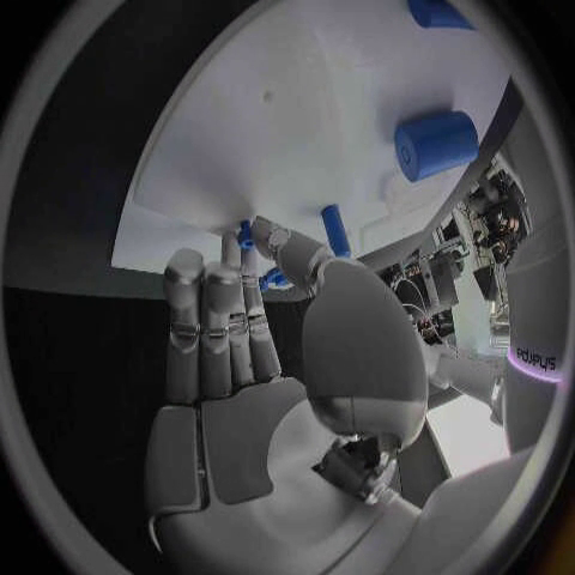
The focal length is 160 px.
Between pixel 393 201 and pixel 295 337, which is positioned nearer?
pixel 393 201

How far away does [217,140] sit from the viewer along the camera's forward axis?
0.060 metres

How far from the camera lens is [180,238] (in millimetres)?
128

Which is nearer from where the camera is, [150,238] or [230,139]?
[230,139]

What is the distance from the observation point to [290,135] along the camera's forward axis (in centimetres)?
7.2

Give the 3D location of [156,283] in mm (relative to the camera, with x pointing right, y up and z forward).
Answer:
(-205, 4, 208)

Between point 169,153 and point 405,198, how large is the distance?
228 millimetres

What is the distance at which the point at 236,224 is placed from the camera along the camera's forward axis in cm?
12.3

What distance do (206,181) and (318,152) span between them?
6.9cm

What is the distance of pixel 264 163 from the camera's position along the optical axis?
83 mm

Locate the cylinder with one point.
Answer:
[437,144]

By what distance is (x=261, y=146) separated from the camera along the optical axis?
2.84 inches

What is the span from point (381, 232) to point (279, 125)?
0.238m

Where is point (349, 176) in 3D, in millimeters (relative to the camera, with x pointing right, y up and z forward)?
(53, 72, 115)

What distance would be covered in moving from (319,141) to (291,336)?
4.937 ft

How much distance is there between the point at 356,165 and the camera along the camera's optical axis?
10.6 centimetres

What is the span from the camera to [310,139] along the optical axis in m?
0.078

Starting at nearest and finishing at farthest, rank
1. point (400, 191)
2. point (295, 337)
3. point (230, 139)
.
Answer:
point (230, 139) < point (400, 191) < point (295, 337)
